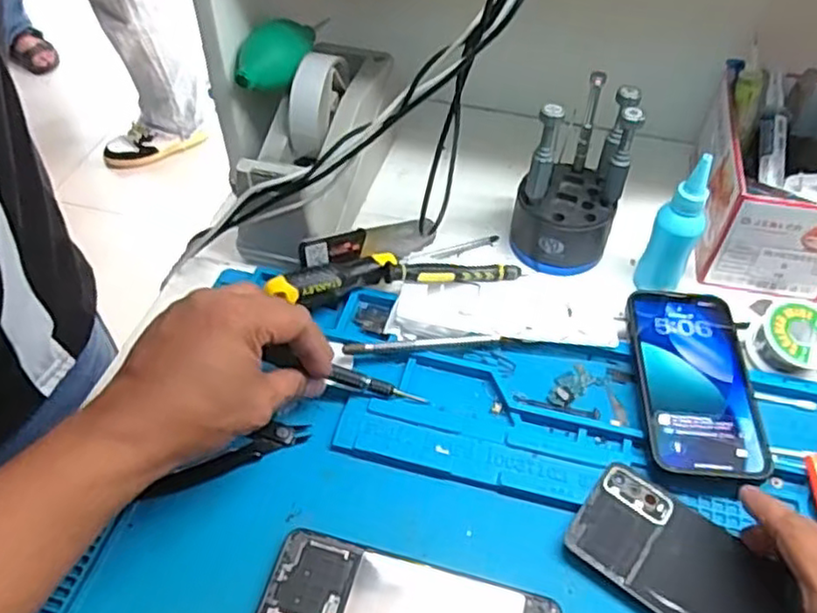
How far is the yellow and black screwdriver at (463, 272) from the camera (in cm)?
53.6
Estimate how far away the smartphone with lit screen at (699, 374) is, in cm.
47.4
